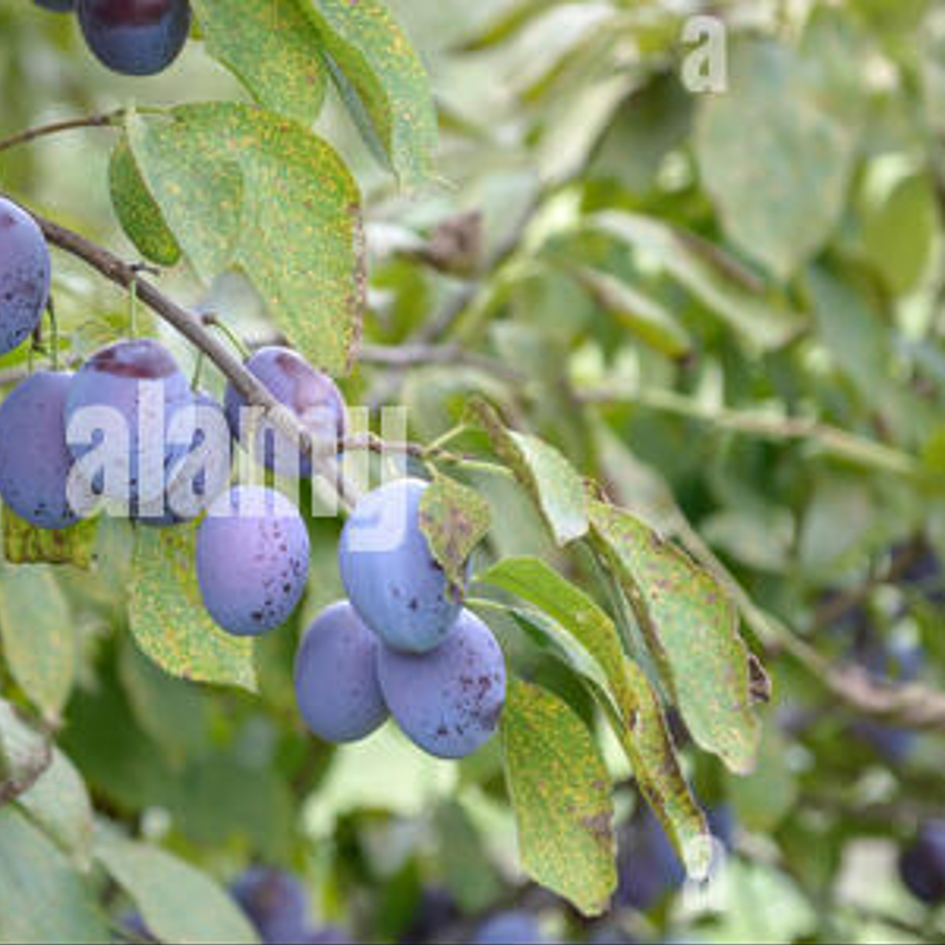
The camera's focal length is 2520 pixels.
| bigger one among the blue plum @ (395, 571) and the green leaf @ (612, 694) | the green leaf |
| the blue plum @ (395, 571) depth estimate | 0.596 m |
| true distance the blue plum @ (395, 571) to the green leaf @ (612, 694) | 0.063 m |
